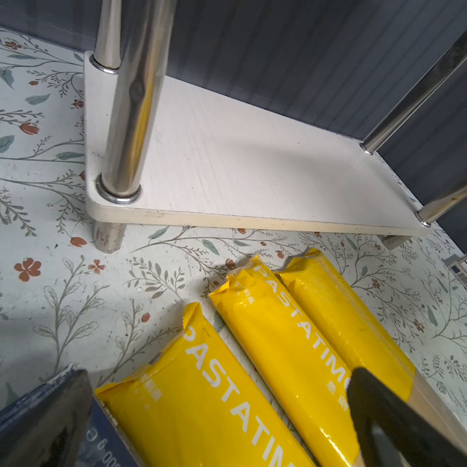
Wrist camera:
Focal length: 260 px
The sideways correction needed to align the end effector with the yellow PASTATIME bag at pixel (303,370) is 6.9 centimeters to the right.
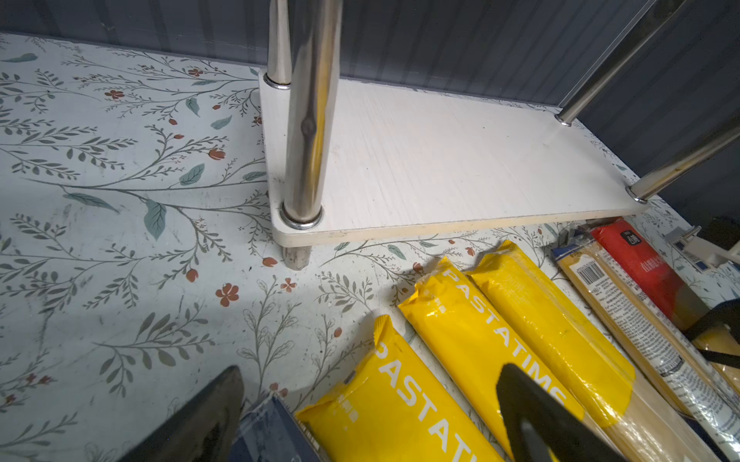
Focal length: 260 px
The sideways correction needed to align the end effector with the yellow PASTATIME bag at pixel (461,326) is 7.6 centimeters to the right.
